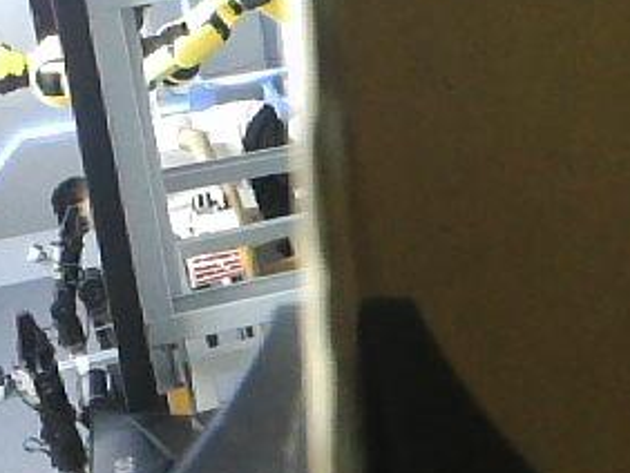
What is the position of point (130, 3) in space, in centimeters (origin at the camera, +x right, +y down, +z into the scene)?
(-27.4, -34.6, 161.5)

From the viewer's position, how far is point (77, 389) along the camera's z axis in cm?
184.4

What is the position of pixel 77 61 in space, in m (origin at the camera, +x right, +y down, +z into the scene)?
(-0.349, -0.257, 1.606)

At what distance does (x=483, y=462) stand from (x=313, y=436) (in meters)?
0.014

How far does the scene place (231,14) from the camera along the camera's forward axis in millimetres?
3048

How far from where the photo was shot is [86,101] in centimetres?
162.5

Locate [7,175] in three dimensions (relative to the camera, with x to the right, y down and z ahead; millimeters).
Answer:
(-1298, -264, 4711)

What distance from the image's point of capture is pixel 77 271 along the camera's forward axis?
86.92 inches

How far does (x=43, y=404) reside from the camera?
174.7 centimetres

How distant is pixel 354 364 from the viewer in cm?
10.4

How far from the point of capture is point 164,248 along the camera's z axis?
172.7 centimetres

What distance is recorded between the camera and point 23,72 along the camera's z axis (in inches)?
121.27

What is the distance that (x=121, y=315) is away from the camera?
67.47 inches
